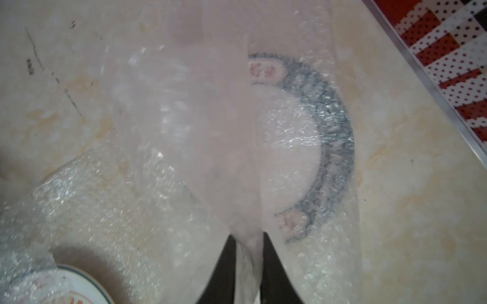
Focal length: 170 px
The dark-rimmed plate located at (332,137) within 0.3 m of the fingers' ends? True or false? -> True.
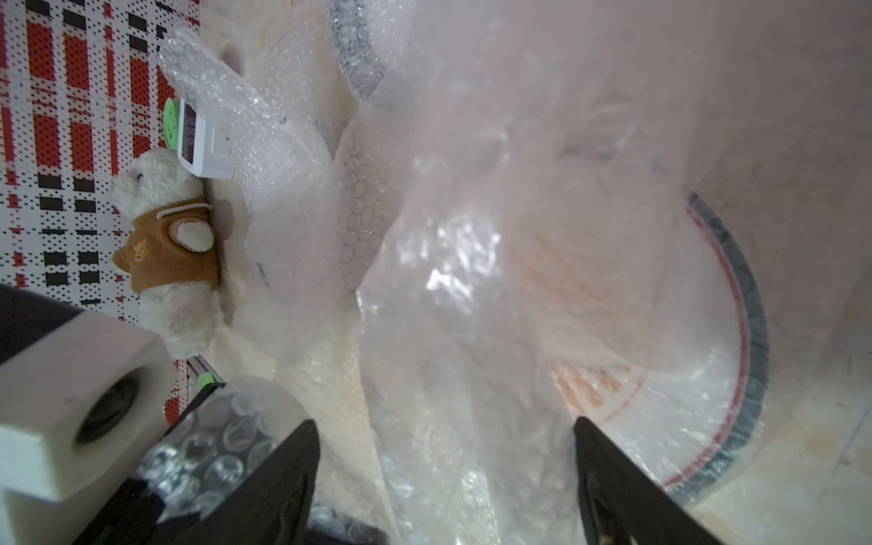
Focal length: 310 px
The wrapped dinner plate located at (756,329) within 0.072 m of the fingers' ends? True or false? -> False.
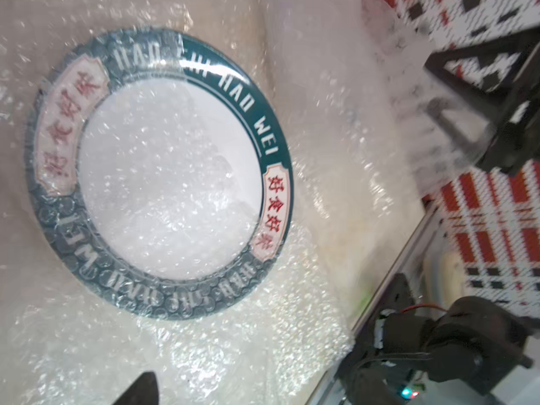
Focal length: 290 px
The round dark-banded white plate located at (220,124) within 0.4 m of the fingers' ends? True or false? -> True.
